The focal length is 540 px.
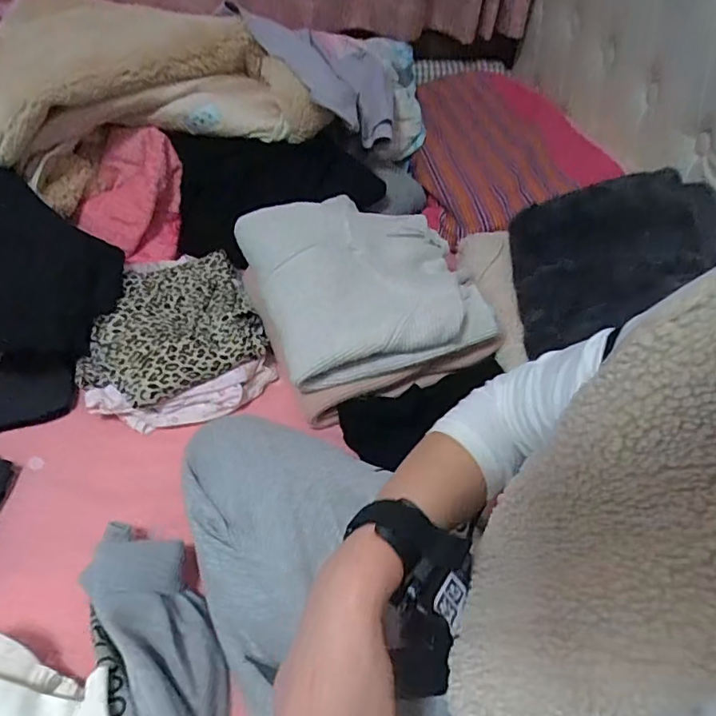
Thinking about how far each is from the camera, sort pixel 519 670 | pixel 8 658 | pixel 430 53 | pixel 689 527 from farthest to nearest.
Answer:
pixel 430 53 → pixel 8 658 → pixel 519 670 → pixel 689 527

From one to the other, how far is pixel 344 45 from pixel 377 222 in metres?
0.467

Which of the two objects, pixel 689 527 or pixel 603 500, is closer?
pixel 689 527

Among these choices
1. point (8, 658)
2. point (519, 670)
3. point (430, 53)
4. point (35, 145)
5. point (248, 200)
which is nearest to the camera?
point (519, 670)

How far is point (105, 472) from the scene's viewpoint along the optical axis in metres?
0.659

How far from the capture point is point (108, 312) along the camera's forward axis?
74.3cm

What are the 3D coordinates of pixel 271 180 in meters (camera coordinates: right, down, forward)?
(-0.145, -0.297, 0.903)

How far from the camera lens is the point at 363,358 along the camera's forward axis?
0.660m

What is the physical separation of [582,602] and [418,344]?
453 mm

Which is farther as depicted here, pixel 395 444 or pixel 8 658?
pixel 395 444

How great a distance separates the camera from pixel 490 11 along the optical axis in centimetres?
109.9

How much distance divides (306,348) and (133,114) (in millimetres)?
486

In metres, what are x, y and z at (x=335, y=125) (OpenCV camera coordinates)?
(-0.036, -0.371, 0.861)

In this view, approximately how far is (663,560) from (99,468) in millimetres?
630

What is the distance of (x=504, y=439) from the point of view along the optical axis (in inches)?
15.41

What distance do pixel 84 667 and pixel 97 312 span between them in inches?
17.04

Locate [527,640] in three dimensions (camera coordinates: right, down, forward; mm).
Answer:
(77, 129, 245)

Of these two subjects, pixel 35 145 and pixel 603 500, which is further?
pixel 35 145

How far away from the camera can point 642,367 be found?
0.227m

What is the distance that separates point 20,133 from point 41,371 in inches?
13.07

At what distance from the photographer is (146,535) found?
0.603m

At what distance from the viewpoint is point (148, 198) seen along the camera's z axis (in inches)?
33.34

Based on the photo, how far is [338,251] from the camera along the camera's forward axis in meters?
0.745
